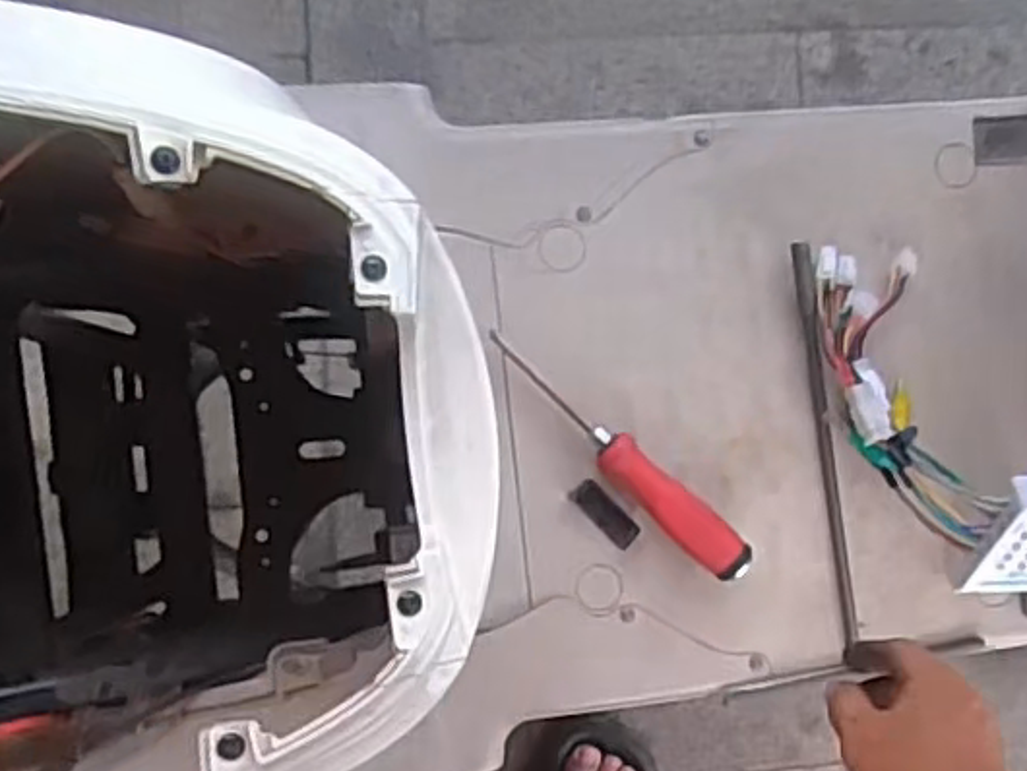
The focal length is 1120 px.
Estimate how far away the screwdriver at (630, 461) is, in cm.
70.0
